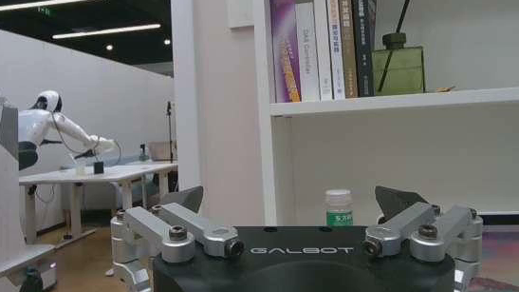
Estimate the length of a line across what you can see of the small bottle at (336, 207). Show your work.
Physical size ≈ 3.7 cm
Opposite edges: (326, 207), (351, 207)
Apparent size = 351 - 326 = 25 px
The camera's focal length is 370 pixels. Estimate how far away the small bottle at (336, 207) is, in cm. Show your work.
Distance from the camera = focal length * physical size / apparent size = 370 * 3.7 / 25 = 54.8 cm
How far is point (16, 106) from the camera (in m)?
3.646
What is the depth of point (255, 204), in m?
0.807
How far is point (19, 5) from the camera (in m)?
6.159
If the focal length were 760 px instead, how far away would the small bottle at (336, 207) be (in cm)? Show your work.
Distance from the camera = focal length * physical size / apparent size = 760 * 3.7 / 25 = 112.5 cm
